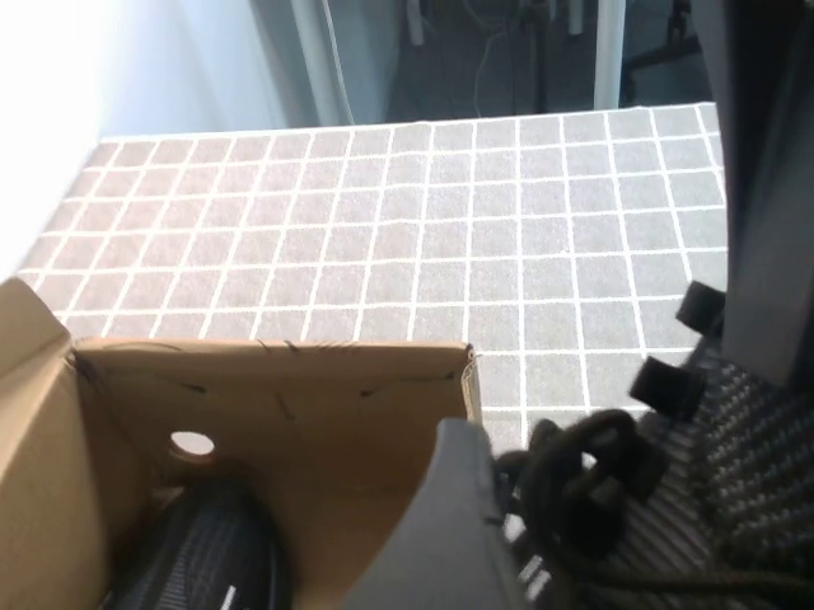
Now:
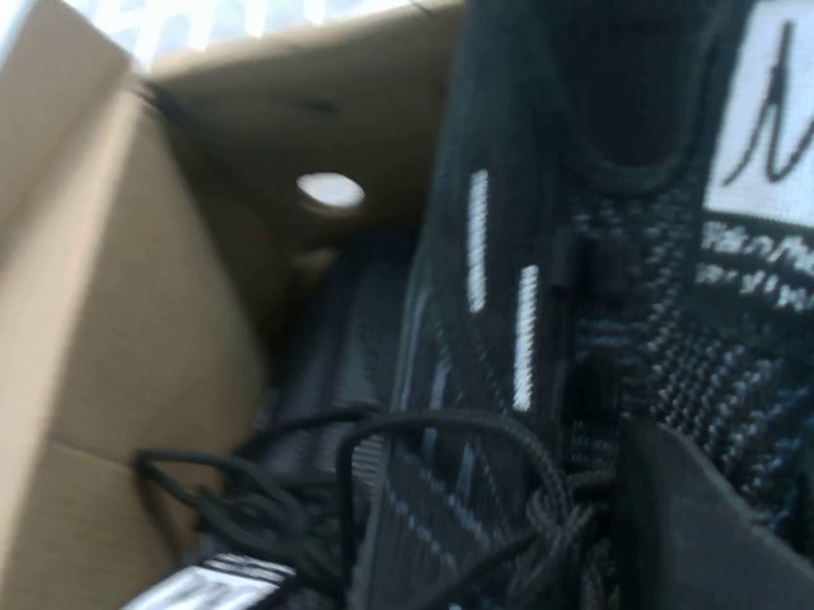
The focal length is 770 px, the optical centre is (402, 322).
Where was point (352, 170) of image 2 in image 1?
[210, 433]
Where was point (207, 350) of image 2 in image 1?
[64, 551]
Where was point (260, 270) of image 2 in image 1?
[122, 494]
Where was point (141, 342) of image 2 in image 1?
[17, 536]
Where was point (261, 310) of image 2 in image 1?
[115, 526]
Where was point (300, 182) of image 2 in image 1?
[173, 435]
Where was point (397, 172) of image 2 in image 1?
[241, 437]
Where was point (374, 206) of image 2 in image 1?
[221, 458]
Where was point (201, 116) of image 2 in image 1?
[107, 380]
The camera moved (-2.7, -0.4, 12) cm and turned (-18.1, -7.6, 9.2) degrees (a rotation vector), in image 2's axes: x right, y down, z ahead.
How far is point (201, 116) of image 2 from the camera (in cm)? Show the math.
Match in image 1: (107, 380)
Lens distortion: small
With the camera's turn undone = (107, 380) rotated by (18.1, 7.6, -9.2) degrees = (209, 174)
Disparity in y = 174 - 116 = 58 px
Pixels from centre = 174 - 322 = -148 px
Depth = (focal length * move down - pixels from centre * move ahead) / disparity = (770 * (-0.4) - (-148) * 12) / 58 = (-308 - (-1776)) / 58 = 1468 / 58 = 25.3 cm
